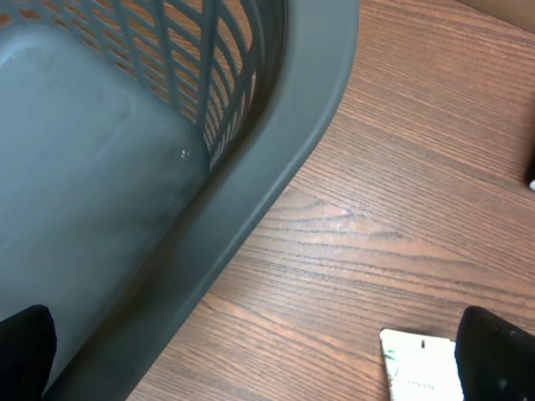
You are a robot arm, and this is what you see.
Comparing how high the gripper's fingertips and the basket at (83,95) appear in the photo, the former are lower.
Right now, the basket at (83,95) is 335 mm from the gripper tips.
